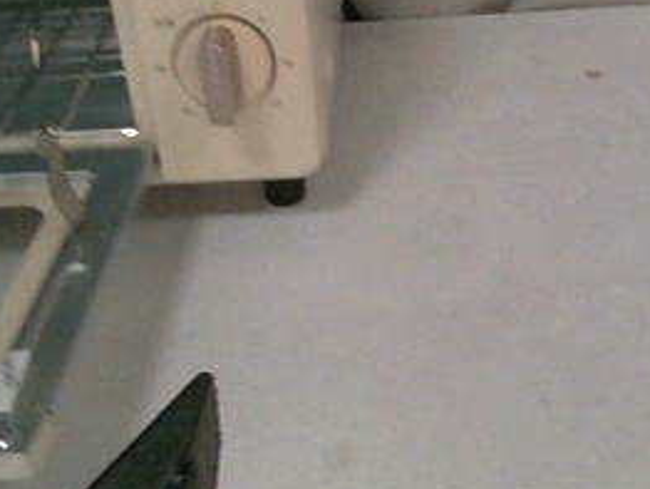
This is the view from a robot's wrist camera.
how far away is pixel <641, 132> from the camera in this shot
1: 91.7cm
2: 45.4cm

2

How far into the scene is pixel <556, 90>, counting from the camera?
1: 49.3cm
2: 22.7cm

1

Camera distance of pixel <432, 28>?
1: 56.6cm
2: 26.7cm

1

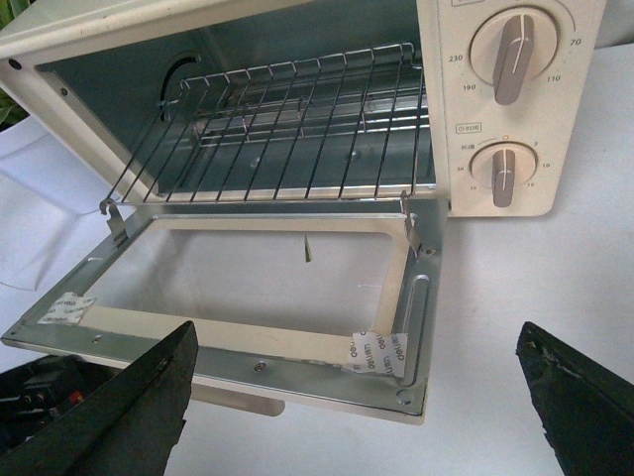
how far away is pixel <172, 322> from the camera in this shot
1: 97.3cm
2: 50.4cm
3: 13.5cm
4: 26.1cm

4

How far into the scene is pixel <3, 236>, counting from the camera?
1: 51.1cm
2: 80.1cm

1

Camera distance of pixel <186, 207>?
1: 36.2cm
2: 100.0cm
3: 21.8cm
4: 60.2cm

1

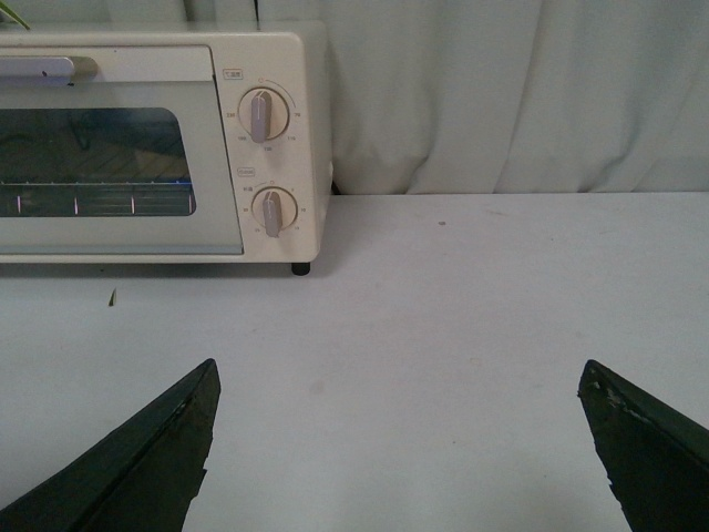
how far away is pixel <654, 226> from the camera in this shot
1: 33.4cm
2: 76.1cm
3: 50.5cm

3

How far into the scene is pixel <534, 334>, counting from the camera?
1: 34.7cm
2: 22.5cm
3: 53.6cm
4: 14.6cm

1

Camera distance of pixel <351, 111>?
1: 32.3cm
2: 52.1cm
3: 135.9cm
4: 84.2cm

2

